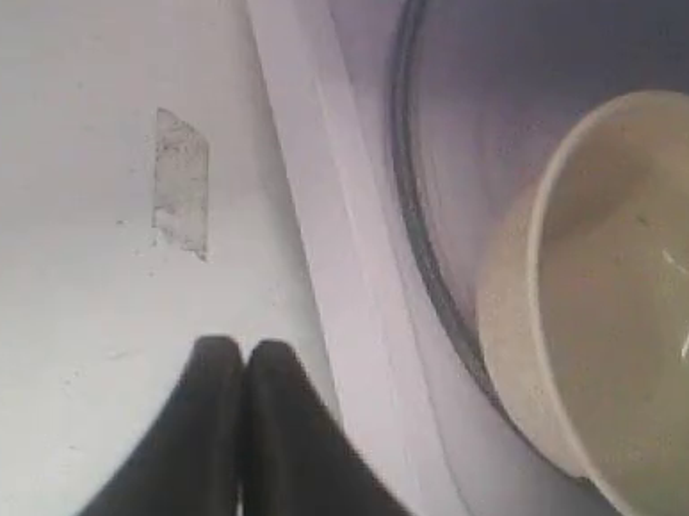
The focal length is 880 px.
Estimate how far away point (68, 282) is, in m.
0.275
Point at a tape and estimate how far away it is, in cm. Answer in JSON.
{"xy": [184, 178], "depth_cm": 30.5}
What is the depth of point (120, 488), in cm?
8.1
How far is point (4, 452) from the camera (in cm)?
25.0
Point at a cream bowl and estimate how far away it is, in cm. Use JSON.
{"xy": [670, 326], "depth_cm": 31.8}
